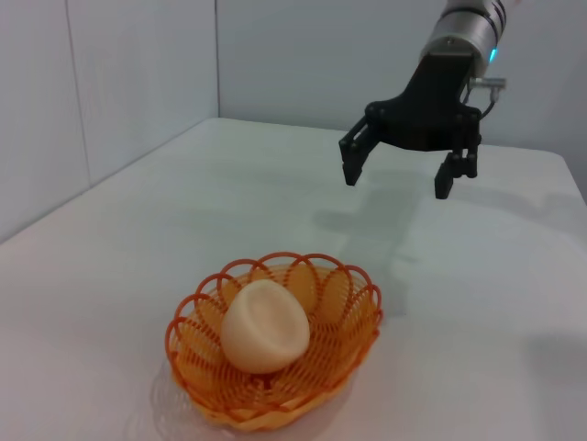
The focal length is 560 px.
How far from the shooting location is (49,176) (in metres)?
0.573

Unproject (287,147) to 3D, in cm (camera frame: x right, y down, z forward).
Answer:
(0.0, -11.0, 81.1)

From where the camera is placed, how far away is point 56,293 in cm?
45.0

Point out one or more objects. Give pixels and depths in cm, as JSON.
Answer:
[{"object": "basket", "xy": [274, 354], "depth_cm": 34.0}, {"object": "pastry", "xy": [265, 327], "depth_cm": 34.8}]

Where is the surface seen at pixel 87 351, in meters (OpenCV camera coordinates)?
(-0.137, 0.088, 0.388)

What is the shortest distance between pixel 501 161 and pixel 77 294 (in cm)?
59.7

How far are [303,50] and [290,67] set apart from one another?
0.107ft

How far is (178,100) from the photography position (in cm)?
80.1

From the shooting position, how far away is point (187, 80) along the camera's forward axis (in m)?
0.818

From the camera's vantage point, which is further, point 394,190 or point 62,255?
point 394,190

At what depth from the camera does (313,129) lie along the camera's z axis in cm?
89.9

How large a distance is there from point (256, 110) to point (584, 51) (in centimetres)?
48.4

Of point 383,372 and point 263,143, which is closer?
point 383,372

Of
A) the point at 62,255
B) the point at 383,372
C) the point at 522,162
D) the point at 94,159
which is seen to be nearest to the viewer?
the point at 383,372

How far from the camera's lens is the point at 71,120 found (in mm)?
593

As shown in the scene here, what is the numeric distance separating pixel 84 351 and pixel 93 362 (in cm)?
1.4

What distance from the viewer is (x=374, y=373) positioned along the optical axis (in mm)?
378

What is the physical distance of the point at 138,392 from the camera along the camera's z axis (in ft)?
1.161
